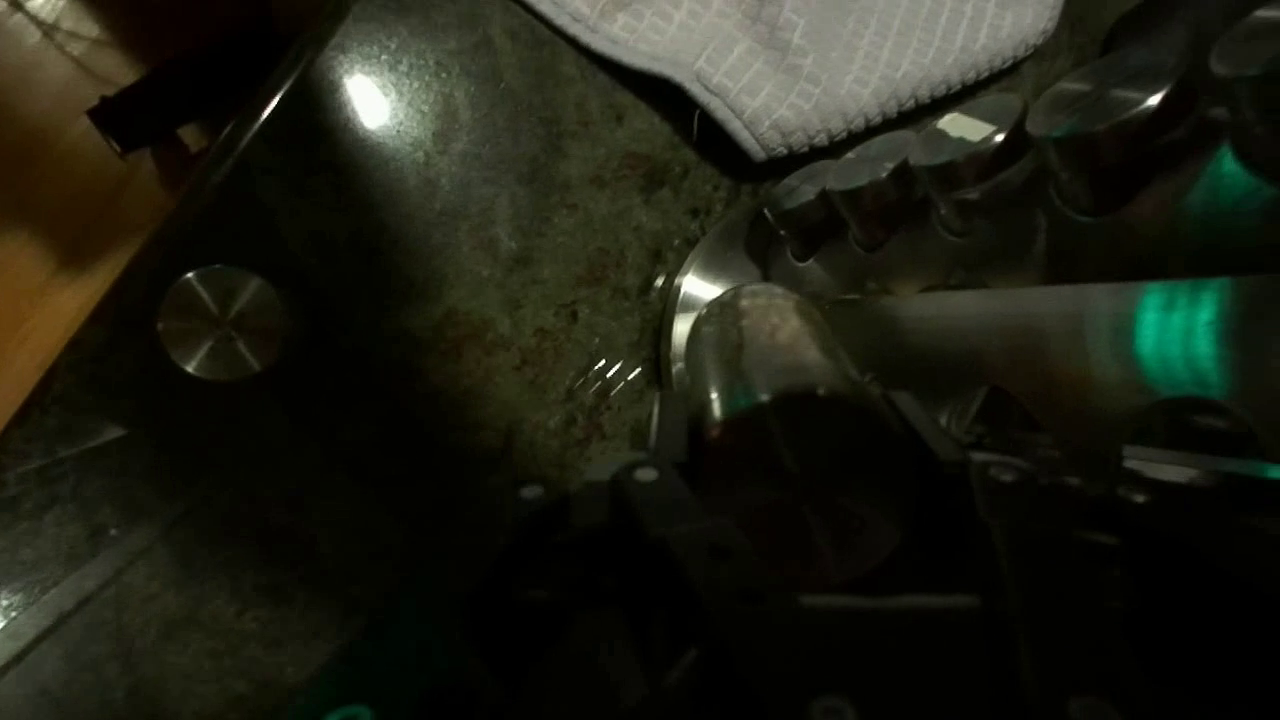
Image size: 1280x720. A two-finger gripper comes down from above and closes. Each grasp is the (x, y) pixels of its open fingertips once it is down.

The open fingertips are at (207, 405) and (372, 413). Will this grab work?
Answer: No

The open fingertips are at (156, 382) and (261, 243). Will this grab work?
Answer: Yes

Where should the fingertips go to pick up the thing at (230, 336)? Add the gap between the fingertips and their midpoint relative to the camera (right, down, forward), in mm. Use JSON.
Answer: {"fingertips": [[230, 404], [250, 248]], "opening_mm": 66, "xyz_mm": [-169, -15, 307]}

